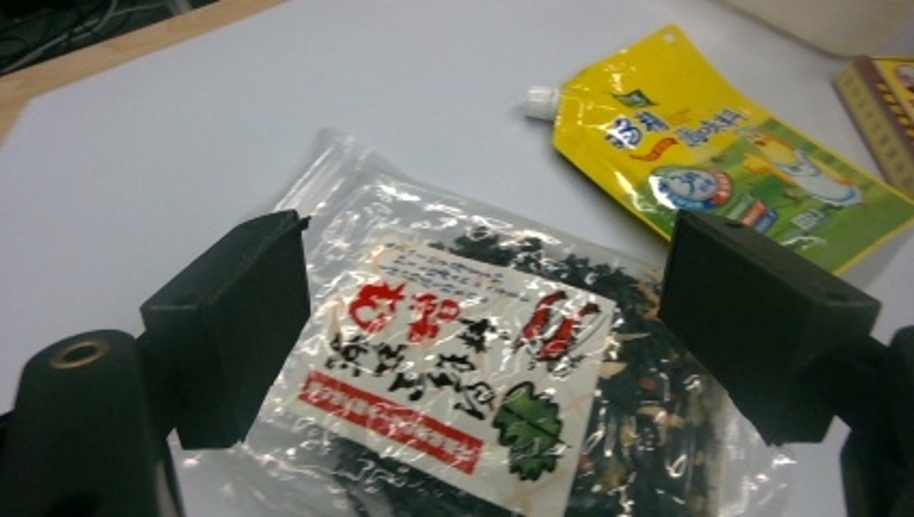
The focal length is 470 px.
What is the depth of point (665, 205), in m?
0.25
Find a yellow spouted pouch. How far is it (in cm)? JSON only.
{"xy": [673, 143], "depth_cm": 28.3}
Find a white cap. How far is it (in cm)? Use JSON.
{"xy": [542, 106], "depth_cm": 30.3}
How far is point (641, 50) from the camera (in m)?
0.34
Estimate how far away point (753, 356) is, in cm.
8.0
